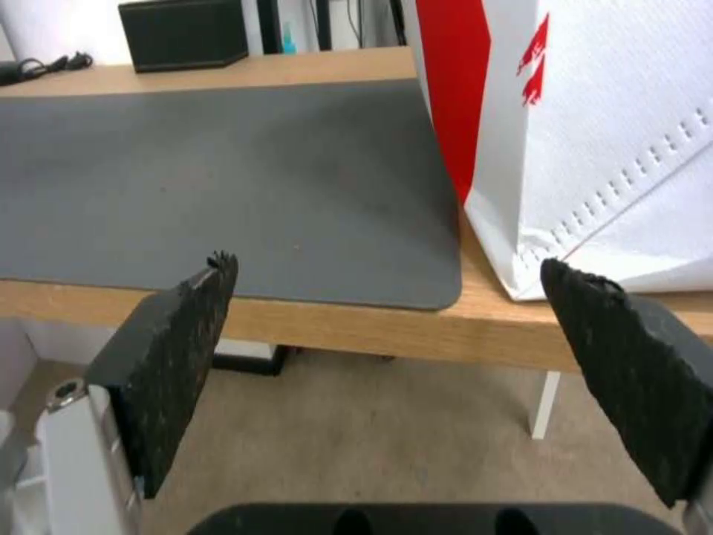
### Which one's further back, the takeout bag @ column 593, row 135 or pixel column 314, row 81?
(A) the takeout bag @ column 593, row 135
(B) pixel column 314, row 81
(B) pixel column 314, row 81

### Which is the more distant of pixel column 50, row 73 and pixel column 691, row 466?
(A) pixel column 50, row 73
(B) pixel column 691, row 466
(A) pixel column 50, row 73

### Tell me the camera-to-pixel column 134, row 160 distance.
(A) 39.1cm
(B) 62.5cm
(A) 39.1cm

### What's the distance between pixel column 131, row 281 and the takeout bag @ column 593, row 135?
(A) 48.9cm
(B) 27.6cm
(B) 27.6cm

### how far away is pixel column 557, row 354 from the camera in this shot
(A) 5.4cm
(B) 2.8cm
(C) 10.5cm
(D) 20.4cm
(D) 20.4cm

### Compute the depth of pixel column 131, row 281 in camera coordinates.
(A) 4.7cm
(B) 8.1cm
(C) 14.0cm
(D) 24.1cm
(D) 24.1cm

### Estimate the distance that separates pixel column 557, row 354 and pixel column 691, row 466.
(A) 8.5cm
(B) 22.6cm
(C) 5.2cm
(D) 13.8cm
(D) 13.8cm

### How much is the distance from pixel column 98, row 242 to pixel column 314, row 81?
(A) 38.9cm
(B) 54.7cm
(A) 38.9cm

